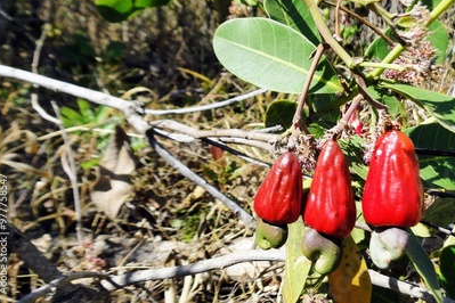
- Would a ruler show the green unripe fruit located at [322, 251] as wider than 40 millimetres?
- Nope.
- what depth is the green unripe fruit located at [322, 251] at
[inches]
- Approximately 22.7 inches.
